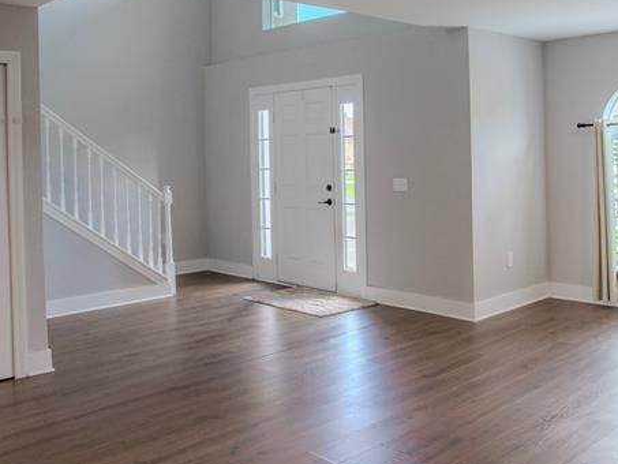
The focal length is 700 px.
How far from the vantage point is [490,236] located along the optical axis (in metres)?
5.98

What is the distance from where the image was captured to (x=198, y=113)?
28.3 feet

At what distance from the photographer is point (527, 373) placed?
14.8 ft

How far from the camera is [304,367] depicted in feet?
15.8

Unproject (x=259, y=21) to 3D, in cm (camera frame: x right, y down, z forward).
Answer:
(-55, -240, 786)

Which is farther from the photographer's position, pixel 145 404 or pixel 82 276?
pixel 82 276

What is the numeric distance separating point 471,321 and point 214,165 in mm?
4006

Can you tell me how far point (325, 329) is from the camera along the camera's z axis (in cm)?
579

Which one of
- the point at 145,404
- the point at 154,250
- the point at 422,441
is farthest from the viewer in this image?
the point at 154,250

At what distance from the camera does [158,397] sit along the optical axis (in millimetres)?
4372

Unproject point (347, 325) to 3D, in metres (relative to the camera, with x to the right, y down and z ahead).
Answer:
(0.33, 0.75, 5.89)

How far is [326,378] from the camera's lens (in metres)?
4.58

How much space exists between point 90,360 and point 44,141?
98.0 inches

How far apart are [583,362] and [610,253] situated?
177 cm

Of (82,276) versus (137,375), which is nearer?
(137,375)

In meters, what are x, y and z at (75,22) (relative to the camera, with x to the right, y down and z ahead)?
(-2.52, -2.29, 7.67)

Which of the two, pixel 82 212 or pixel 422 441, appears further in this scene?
pixel 82 212

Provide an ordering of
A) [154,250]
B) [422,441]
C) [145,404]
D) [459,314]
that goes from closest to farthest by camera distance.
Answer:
[422,441] → [145,404] → [459,314] → [154,250]

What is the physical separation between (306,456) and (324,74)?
14.3 feet

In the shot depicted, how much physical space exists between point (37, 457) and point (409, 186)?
374cm

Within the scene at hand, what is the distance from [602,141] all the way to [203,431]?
420 centimetres

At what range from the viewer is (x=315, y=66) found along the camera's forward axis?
7.04 metres

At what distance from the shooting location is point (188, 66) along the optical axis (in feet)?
27.9
